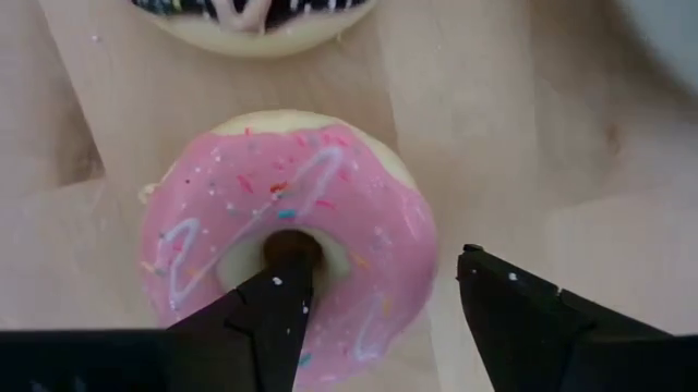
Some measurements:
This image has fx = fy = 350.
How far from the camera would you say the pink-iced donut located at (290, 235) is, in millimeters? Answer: It's roughly 100 millimeters from the lens.
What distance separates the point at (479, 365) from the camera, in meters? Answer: Approximately 0.143 meters.
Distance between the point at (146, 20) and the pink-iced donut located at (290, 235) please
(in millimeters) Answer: Somewhere around 77 millimeters.
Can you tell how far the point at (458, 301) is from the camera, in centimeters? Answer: Maybe 13.5 centimeters.
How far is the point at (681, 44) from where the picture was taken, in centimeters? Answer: The point at (681, 44) sits about 10.8 centimeters away.
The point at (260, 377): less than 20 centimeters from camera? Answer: yes
